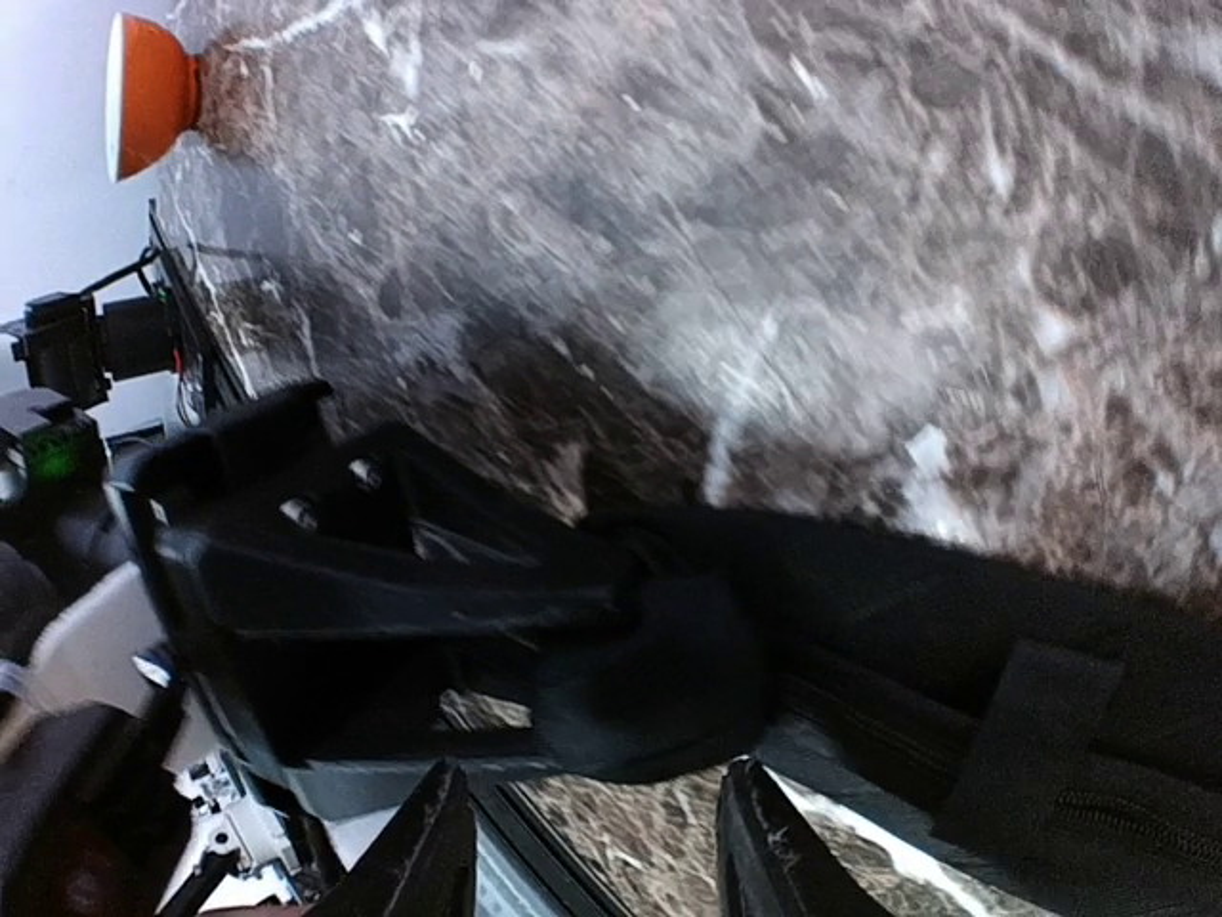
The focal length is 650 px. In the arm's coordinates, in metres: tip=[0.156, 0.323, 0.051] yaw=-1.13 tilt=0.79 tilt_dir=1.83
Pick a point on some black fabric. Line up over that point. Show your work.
Black fabric: pixel (1054, 692)
Where the gripper would land: (741, 680)
Gap right in the image ≈ 0.055 m
Gap up in the image ≈ 0.026 m
Image right, in the arm's axes = (cos(yaw), sin(yaw)) = (cos(-1.13), sin(-1.13)) = (0.427, -0.904)
Image up, in the arm's axes = (-sin(yaw), cos(yaw)) = (0.904, 0.427)
Move = gap right * image right + gap up * image up = 0.055 * (0.427, -0.904) + 0.026 * (0.904, 0.427) = (0.047, -0.039) m
Target = tip + move = (0.156, 0.323) + (0.047, -0.039) = (0.203, 0.284) m
Length of the move = sqrt(0.047^2 + (-0.039)^2) = 0.061 m
Lined up already (within 0.02 m)? 0.061 >= 0.02, so no
